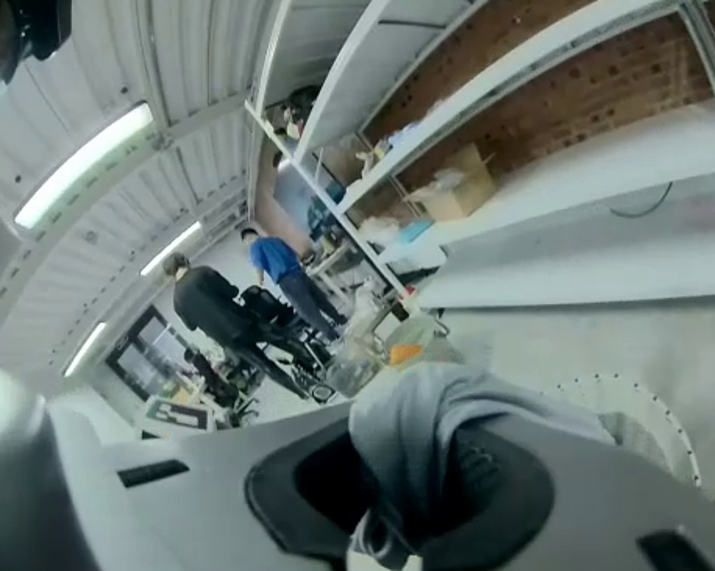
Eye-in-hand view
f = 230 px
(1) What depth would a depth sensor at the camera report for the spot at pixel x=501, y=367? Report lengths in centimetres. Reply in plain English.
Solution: Roughly 91.9 cm from the viewpoint.
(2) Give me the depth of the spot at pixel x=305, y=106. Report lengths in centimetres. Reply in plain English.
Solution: Roughly 113.3 cm.
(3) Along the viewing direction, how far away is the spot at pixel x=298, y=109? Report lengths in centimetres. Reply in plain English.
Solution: Its depth is about 114.2 cm.
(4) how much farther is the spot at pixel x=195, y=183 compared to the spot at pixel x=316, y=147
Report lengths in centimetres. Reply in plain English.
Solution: 186.9 cm, approximately.
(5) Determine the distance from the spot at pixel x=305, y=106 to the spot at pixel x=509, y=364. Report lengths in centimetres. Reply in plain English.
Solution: The distance is about 168.8 cm.
